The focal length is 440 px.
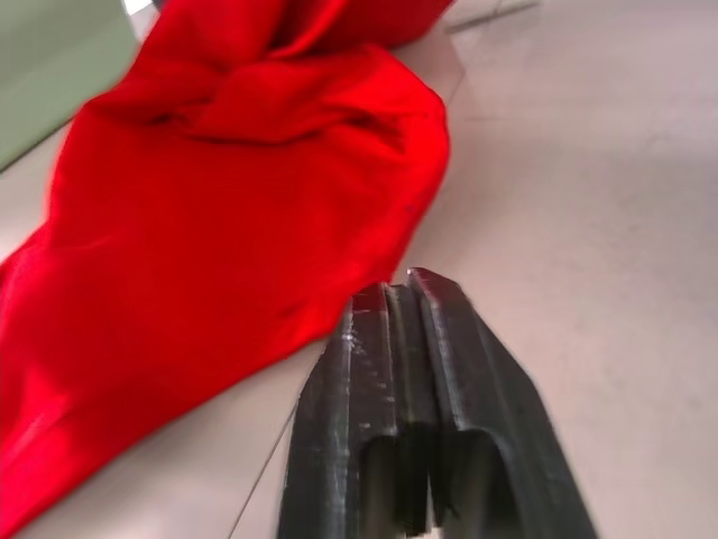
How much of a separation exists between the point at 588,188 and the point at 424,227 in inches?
2.67

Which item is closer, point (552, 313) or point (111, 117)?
point (552, 313)

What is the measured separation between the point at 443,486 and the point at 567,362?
8.3cm

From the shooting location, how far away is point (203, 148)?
228mm

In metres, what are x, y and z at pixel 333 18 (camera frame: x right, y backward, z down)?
(-0.013, -0.216, -0.123)

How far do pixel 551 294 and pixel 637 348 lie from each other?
30 mm

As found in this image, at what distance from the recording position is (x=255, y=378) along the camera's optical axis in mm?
147

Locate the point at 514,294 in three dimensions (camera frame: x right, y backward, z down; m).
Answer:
(0.052, -0.149, 0.009)

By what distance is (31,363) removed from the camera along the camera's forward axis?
0.501ft

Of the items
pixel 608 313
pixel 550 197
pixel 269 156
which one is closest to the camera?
pixel 608 313

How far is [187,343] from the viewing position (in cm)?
15.8

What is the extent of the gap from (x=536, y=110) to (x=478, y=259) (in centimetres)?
10.5

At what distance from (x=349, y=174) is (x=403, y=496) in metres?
0.162

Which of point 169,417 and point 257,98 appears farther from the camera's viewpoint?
point 257,98

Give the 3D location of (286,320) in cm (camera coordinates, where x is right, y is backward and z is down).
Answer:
(-2.6, -15.6, 1.8)

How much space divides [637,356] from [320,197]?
135 millimetres

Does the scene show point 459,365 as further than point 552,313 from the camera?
No

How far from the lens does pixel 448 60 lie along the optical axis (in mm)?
284

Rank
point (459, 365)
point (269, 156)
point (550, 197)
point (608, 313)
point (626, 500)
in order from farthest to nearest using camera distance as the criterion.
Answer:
point (269, 156) > point (550, 197) > point (608, 313) > point (626, 500) > point (459, 365)

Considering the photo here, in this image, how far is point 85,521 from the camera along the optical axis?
0.130 metres

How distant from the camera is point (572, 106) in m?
0.216

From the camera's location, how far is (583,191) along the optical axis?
0.174m

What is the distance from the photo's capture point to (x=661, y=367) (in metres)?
0.120
